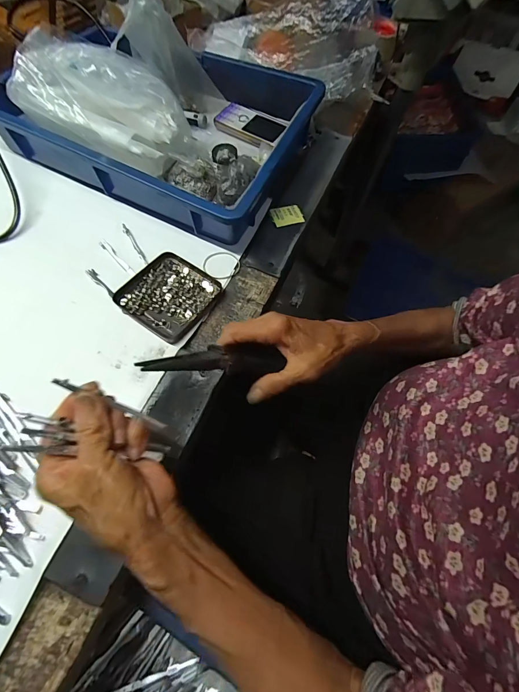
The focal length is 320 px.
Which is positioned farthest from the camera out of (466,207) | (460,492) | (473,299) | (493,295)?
(466,207)

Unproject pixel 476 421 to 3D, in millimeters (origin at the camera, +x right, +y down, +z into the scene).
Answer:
(175, 59, 264)

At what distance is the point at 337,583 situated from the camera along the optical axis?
0.413m

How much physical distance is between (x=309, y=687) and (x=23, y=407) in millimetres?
325

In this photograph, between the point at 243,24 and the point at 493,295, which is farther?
the point at 243,24

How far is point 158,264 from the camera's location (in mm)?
407

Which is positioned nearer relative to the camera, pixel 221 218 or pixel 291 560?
pixel 221 218

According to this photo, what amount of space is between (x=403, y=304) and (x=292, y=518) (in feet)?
3.106

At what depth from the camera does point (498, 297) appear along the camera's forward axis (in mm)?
320

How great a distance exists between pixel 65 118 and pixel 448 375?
51.1 cm

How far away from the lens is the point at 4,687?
0.249m

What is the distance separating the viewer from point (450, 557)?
0.743 feet

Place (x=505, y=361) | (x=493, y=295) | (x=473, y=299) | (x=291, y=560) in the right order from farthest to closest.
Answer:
(x=291, y=560) → (x=473, y=299) → (x=493, y=295) → (x=505, y=361)

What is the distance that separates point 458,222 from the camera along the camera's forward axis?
4.075 feet

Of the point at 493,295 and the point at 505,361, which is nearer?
the point at 505,361

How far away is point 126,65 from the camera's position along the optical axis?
38.1 centimetres

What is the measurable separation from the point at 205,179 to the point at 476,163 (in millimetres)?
1108

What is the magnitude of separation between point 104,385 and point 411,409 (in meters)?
0.305

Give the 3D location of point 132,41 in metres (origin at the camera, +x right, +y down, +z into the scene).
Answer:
(-0.176, -0.428, 0.424)

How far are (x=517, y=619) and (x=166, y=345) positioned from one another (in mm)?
337

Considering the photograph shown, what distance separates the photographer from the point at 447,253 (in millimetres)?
1329

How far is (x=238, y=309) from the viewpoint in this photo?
0.392 m

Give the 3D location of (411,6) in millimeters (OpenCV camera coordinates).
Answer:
(234, -524, 459)
